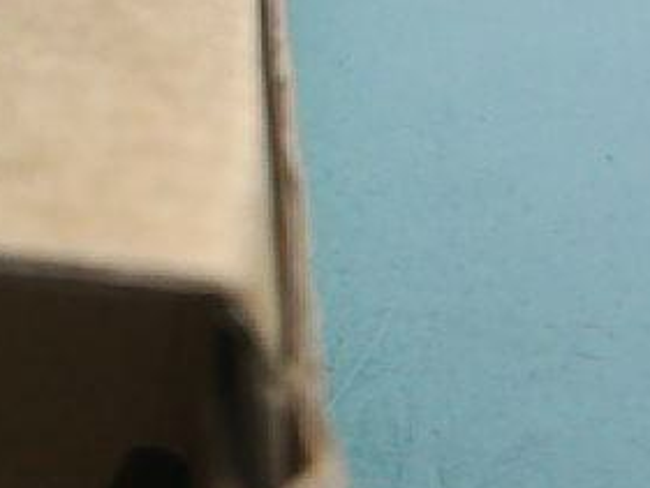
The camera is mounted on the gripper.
Let me know the depth of the spot at 535,45.
36.1 centimeters

Need depth of the spot at 516,12 from the camera.
36.9 centimeters

Find out if the spot at 130,470 is farther than 7 centimeters from the camera
True or false?
True

How far into the scene is the spot at 442,283, counting from the camera?
29.9 centimeters

